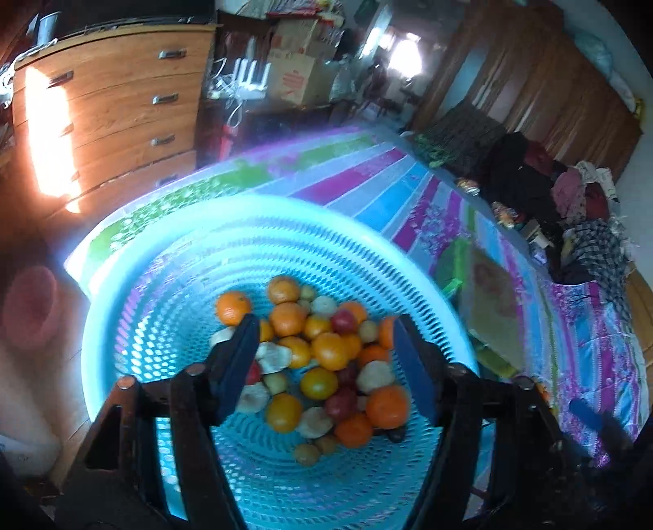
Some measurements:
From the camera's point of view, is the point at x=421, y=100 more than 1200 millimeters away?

yes

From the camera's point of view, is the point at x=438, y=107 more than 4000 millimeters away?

no

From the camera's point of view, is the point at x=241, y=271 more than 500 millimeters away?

no

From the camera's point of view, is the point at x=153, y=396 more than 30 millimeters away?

yes

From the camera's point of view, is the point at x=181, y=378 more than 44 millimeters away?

yes

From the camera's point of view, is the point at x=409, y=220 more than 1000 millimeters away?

no

